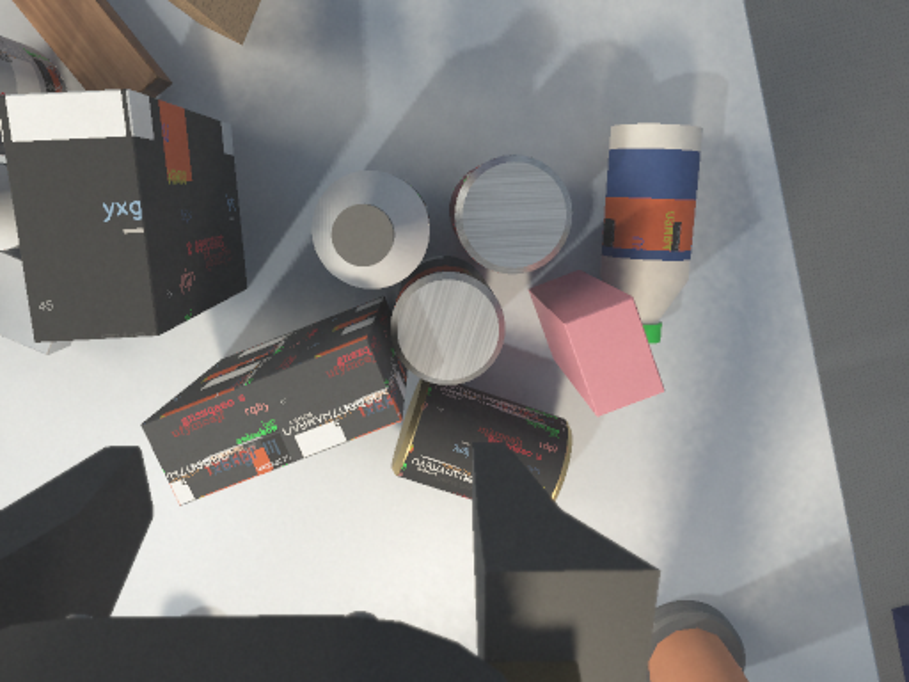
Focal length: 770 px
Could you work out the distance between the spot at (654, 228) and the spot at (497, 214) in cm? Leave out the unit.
12.4

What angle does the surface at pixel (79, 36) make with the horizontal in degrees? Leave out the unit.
0

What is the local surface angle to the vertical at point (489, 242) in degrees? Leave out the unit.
90

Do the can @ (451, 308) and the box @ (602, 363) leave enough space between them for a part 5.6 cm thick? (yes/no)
No.

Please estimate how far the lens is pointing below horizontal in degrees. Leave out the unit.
79

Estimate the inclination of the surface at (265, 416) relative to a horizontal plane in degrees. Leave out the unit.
0

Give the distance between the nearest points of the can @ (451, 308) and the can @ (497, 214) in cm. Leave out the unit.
0.8

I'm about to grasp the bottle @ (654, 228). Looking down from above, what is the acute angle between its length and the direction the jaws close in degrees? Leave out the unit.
87

